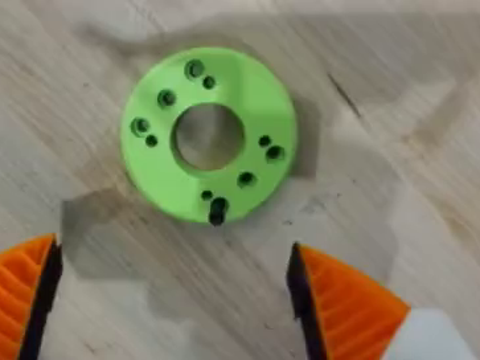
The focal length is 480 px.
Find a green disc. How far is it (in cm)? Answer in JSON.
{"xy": [208, 74], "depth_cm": 23.4}
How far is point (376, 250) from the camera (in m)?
0.278
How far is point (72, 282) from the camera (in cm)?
29.6
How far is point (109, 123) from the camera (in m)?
0.264
